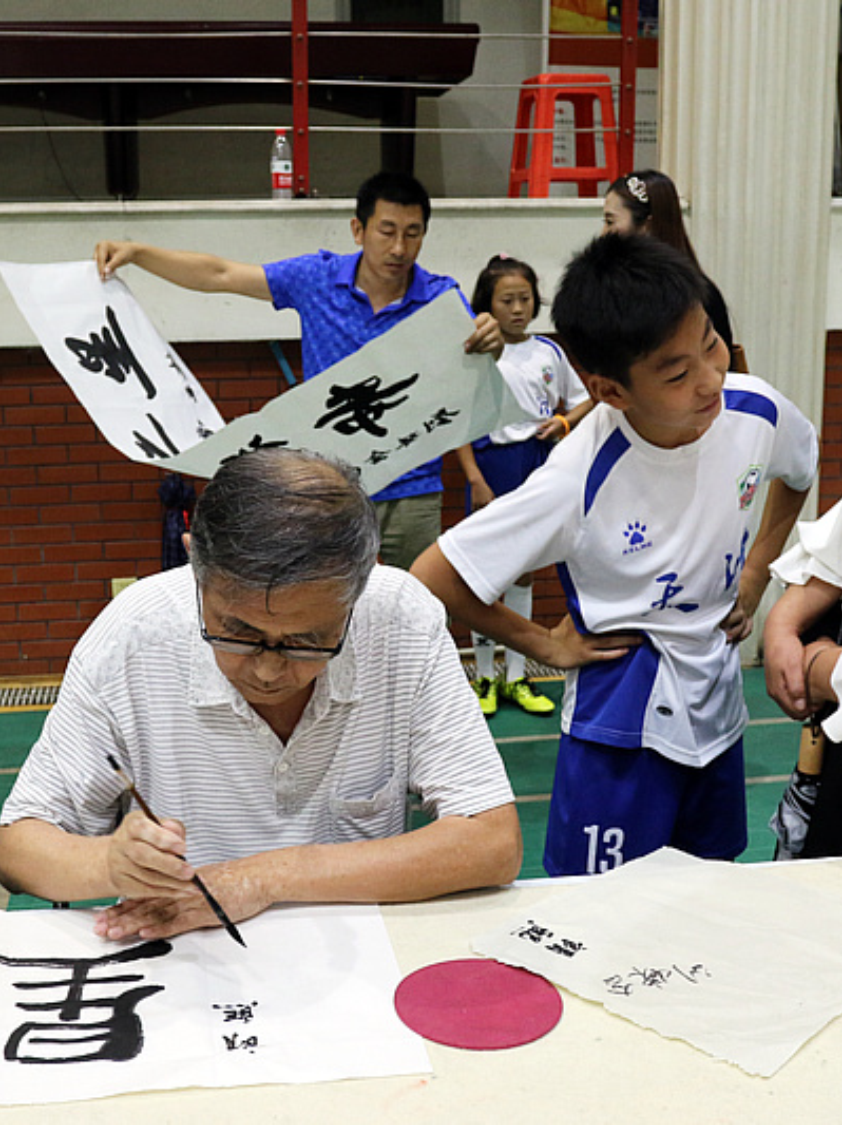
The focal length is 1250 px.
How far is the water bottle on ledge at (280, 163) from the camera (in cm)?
494.1
